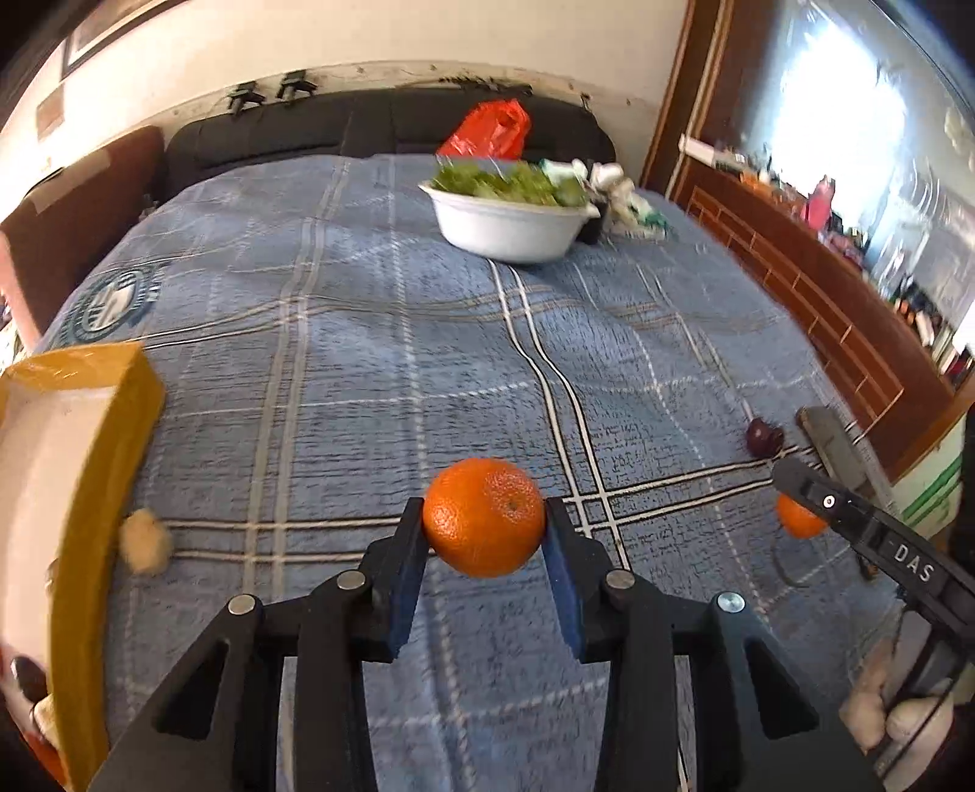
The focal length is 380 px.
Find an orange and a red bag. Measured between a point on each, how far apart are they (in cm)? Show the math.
Orange: at (482, 507), depth ≈ 10.0 cm
Red bag: at (495, 127), depth ≈ 80.1 cm
Gap across the image ≈ 78.8 cm
Depth gap = 80.1 - 10.0 = 70.1 cm
Straight-line distance = √(gap across the image² + depth gap²) = √(78.8² + 70.1²) = 105.5 cm
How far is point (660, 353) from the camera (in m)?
0.24
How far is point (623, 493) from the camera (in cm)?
18.2
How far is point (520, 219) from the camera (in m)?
0.24
